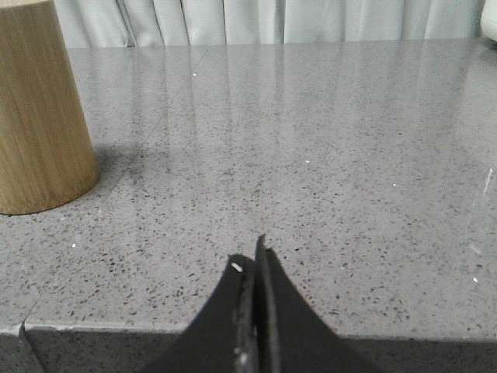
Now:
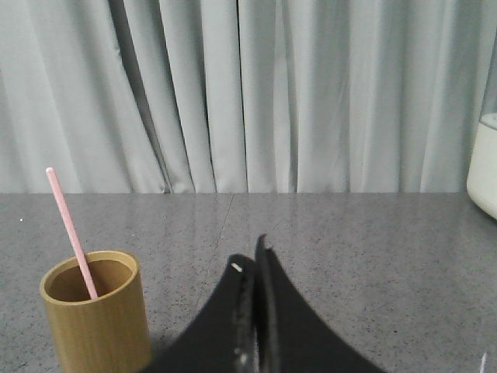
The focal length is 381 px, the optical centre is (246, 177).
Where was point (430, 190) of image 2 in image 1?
[436, 35]
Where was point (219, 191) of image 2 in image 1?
[192, 43]
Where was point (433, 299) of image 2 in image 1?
[444, 111]
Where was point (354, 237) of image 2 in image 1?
[349, 72]
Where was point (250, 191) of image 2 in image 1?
[229, 43]
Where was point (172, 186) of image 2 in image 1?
[137, 38]
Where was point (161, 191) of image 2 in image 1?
[124, 45]
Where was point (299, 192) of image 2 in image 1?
[286, 42]
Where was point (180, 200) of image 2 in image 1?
[147, 55]
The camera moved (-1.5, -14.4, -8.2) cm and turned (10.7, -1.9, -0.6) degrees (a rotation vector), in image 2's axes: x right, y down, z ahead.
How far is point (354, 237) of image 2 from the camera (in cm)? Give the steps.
In image 1: (349, 72)
Lens distortion: small
Corrected for the turn = (349, 72) rotated by (-10.7, 1.9, 0.6) degrees = (360, 146)
Parallax in y = 146 − 237 = -91 px
Pixels from centre = 146 − 177 = -31 px
Depth = (focal length × move down − pixels from centre × move ahead) / parallax = (381 × (-14.4) − (-31) × (-8.2)) / (-91) = (-5486.4 − 254.2) / (-91) = -5740.6 / (-91) = 63.1 cm
